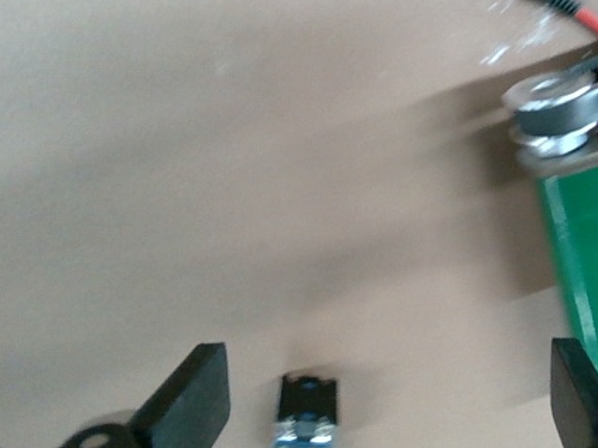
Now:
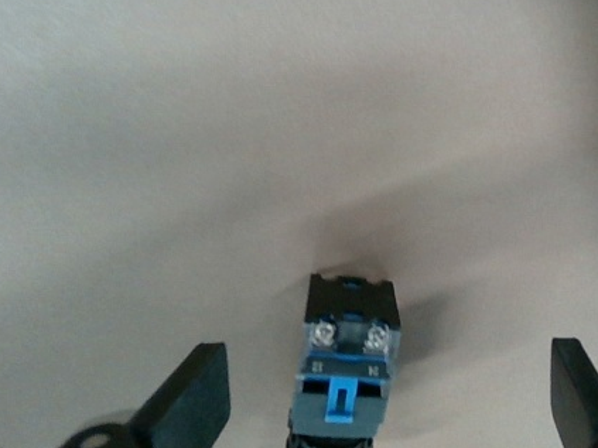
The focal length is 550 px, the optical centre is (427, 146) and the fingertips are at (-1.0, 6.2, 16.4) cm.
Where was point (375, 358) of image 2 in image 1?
[322, 443]
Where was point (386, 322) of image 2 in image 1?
[330, 418]
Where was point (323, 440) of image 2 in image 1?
out of view
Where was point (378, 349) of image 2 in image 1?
[324, 438]
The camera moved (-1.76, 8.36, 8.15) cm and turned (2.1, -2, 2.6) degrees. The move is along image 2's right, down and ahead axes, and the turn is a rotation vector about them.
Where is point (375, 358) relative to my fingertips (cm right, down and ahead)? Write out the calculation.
In image 1: (322, 443)
Lens distortion: small
Without the rotation = (322, 443) rotated by (-2.1, 2, -2.6) degrees = (354, 472)
Shift in y = 472 - 358 = 114 px
Pixels from centre = 472 - 146 = 326 px
Depth = (focal length × move down - pixels from centre × move ahead) / shift = (550 × 8.36 - 326 × 8.15) / 114 = (4598 - 2656.9) / 114 = 1941.1 / 114 = 17.0 cm
Right of the camera = (x - centre x) × depth / focal length = (375 - 427) × 17.0 / 550 = -1.6 cm
Down from the camera = (y - centre y) × depth / focal length = (358 - 146) × 17.0 / 550 = 6.6 cm
From the fingertips = (right, down, depth) - fingertips = (-1.6, 6.6, 17.0) - (-1.0, 6.2, 16.4) = (-0.6, 0.4, 0.6) cm
Between the fingers? maybe
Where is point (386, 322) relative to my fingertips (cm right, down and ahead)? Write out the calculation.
In image 1: (330, 418)
Lens distortion: small
Without the rotation = (330, 418) rotated by (-2.1, 2, -2.6) degrees = (361, 446)
Shift in y = 446 - 322 = 124 px
Pixels from centre = 446 - 146 = 300 px
Depth = (focal length × move down - pixels from centre × move ahead) / shift = (550 × 8.36 - 300 × 8.15) / 124 = (4598 - 2445) / 124 = 2153 / 124 = 17.4 cm
Right of the camera = (x - centre x) × depth / focal length = (386 - 427) × 17.4 / 550 = -1.3 cm
Down from the camera = (y - centre y) × depth / focal length = (322 - 146) × 17.4 / 550 = 5.6 cm
From the fingertips = (right, down, depth) - fingertips = (-1.3, 5.6, 17.4) - (-1.0, 6.2, 16.4) = (-0.3, -0.6, 1.0) cm
Between the fingers? maybe
